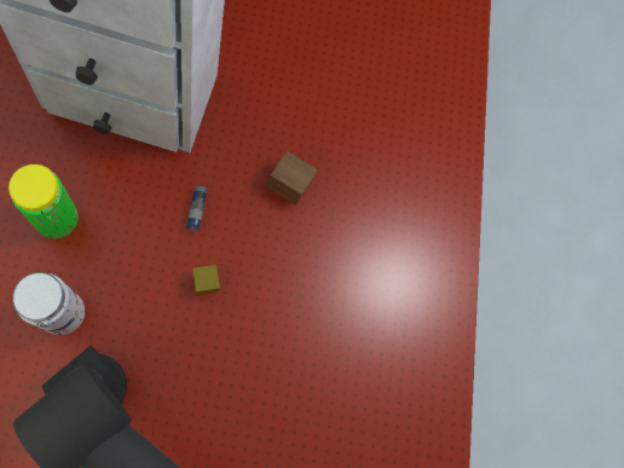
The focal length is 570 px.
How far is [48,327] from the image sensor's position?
2.292ft

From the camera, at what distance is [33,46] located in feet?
2.254

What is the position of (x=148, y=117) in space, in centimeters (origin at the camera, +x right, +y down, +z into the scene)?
(-23.6, -16.9, 80.2)

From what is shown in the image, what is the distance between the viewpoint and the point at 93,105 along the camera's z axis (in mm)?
806

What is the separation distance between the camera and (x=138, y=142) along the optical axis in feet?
2.953

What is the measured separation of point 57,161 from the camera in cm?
86.3

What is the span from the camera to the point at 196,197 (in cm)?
87.4

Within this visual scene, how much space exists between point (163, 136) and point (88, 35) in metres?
0.228

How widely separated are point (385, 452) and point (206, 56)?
619 mm

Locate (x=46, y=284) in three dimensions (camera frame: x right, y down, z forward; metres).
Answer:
(-0.327, 0.063, 0.669)

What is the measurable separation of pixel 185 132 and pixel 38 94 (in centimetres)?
24.3

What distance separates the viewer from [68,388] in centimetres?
47.1

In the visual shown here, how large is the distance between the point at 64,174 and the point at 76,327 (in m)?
0.245

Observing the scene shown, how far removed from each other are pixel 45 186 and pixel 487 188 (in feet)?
4.397

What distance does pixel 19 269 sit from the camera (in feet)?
2.646

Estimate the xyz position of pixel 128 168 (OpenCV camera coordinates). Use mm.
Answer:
(-293, -105, 885)

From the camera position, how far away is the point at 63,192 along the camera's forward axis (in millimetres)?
737
